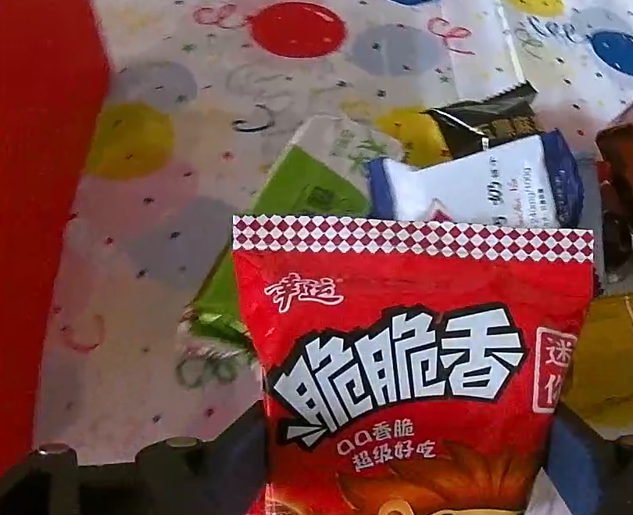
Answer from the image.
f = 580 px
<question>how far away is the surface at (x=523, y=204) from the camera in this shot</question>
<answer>7.3 in or so.</answer>
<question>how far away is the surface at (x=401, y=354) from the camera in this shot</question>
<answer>4.5 in or so.</answer>
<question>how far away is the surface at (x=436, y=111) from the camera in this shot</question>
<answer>9.0 in or so.</answer>
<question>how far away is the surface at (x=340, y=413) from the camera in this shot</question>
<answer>4.7 in or so.</answer>
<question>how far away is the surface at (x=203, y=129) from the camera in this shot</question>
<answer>9.9 in or so.</answer>
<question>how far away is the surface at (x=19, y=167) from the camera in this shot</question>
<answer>7.2 in or so.</answer>
